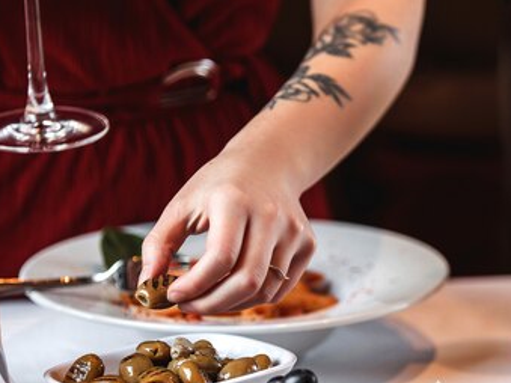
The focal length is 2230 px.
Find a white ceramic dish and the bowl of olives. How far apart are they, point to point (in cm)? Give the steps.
White ceramic dish: at (336, 254), depth: about 169.7 cm
Bowl of olives: at (165, 382), depth: about 131.6 cm
Offset in the image plane: about 12.8 cm
Depth offset = 169.7 - 131.6 = 38.1 cm
Straight-line distance = sqrt(offset in the image plane^2 + depth offset^2) = sqrt(12.8^2 + 38.1^2) = 40.2 cm
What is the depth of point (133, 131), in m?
1.758
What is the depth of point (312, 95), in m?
1.529
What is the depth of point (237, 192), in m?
1.339
